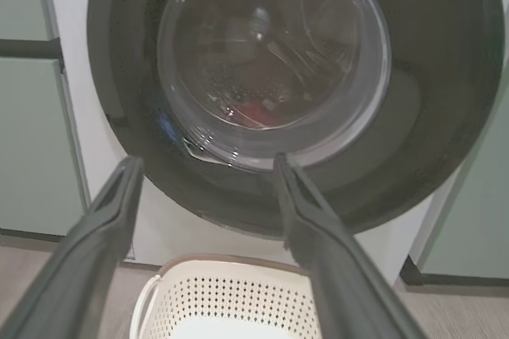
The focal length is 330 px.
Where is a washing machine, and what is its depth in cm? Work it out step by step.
Position in the image: (281, 13)
Edges: (67, 84), (497, 84)
Apparent span = 497 - 67 = 430 px
True span ≈ 55.2 cm
Distance from the camera = focal length * true span / apparent span = 330 * 55.2 / 430 = 42.4 cm
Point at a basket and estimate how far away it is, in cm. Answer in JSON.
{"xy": [223, 319], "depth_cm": 61.0}
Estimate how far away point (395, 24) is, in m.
0.39
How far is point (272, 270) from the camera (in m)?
0.56
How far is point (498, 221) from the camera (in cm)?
55.3
